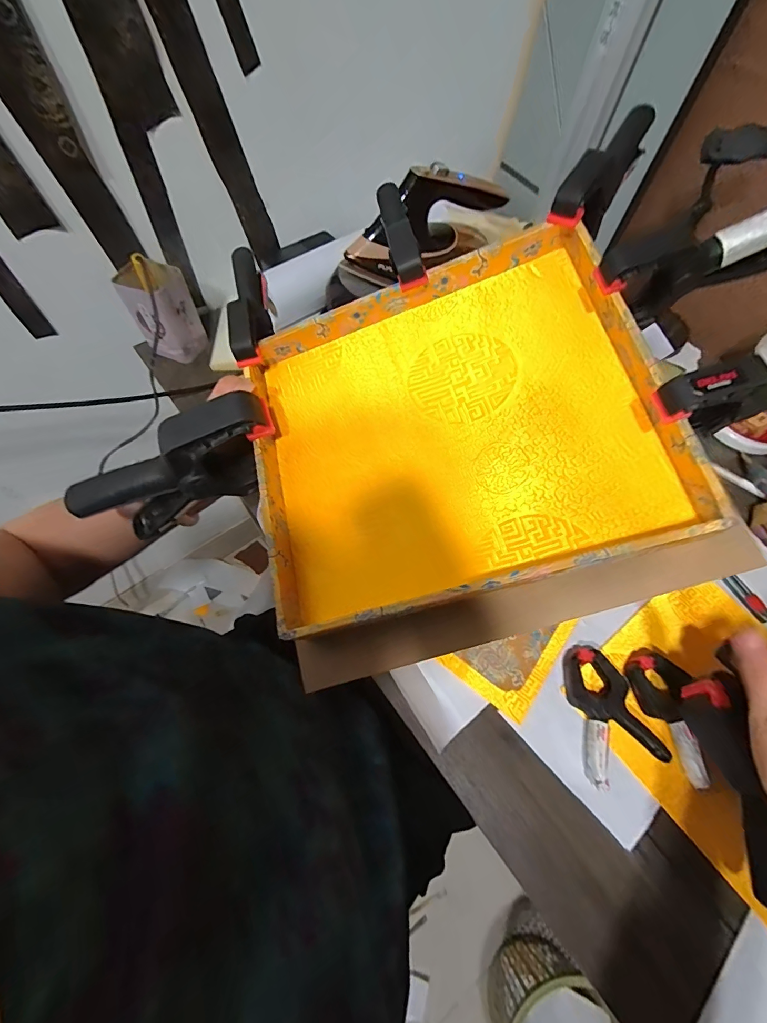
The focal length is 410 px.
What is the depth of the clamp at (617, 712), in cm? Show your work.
Edges: (562, 658), (606, 782)
Physical span ≈ 12.4 cm
Span in pixels = √((606 - 562)² + (782 - 658)²) = 132 px
Depth = focal length × physical span / span in pixels = 410 × 12.4 / 132 = 38.5 cm
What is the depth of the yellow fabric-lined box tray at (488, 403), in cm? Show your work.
Edges: (271, 548), (695, 439)
Physical span ≈ 29.5 cm
Span in pixels = √((695 - 271)² + (548 - 439)²) = 438 px
Depth = focal length × physical span / span in pixels = 410 × 29.5 / 438 = 27.6 cm
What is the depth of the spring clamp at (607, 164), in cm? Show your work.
Edges: (638, 105), (570, 228)
Physical span ≈ 9.8 cm
Span in pixels = √((638 - 570)² + (228 - 105)²) = 141 px
Depth = focal length × physical span / span in pixels = 410 × 9.8 / 141 = 28.5 cm
